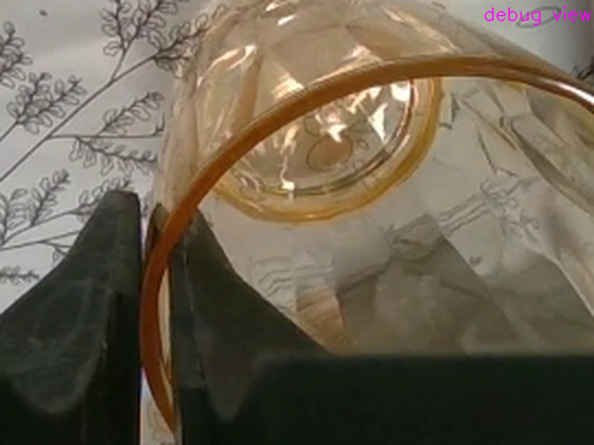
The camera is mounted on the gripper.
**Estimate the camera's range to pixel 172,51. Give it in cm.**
20.5 cm

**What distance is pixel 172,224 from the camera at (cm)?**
12.2 cm

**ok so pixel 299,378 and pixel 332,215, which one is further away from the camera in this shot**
Pixel 332,215

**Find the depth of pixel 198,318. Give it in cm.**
9.3 cm

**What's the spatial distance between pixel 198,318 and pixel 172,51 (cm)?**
12.5 cm

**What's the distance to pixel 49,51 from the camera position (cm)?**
19.7 cm

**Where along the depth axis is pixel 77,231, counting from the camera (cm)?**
22.2 cm

